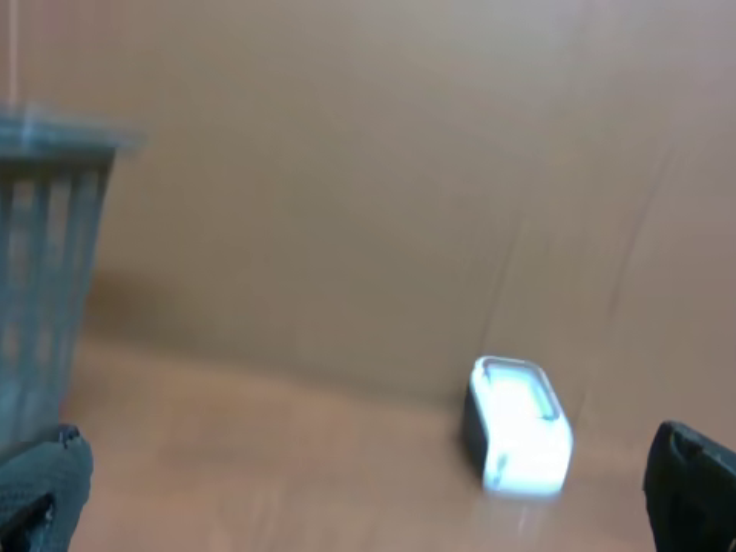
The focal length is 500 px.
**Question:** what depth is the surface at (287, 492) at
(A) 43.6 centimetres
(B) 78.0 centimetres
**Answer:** (A)

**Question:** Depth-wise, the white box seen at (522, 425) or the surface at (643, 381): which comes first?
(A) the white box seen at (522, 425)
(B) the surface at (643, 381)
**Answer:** (A)

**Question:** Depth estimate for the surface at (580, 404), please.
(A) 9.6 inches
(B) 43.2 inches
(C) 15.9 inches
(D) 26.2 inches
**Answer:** (D)

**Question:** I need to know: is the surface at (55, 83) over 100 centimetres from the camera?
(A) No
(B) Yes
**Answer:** (A)

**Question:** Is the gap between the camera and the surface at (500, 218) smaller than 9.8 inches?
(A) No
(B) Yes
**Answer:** (A)

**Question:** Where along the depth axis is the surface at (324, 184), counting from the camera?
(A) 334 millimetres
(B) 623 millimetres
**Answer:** (B)

